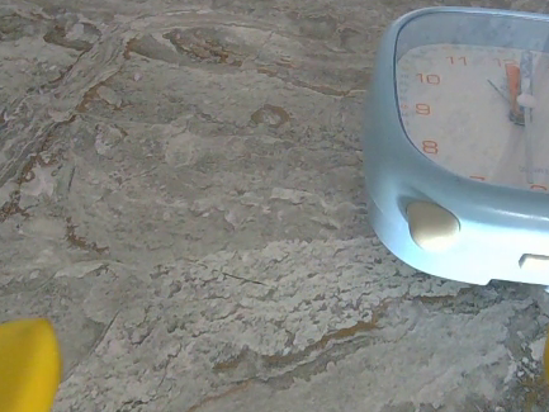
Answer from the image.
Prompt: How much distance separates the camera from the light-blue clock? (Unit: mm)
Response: 138

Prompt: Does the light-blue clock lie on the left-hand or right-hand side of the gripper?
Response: right

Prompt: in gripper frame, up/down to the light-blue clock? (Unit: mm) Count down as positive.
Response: -15

